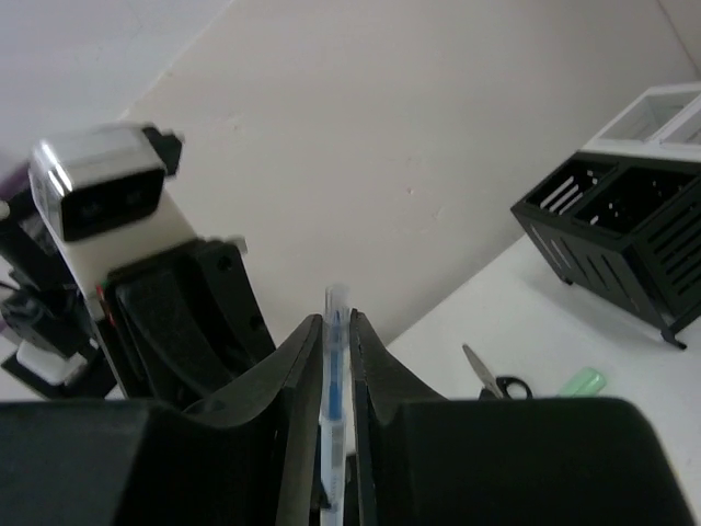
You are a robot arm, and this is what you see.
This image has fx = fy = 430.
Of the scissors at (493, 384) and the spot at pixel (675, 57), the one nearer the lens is the scissors at (493, 384).
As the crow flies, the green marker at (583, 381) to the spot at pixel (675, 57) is 57.7 cm.
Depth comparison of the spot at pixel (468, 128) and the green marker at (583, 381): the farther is the spot at pixel (468, 128).
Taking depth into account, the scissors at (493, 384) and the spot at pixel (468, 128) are 39.5 cm apart.
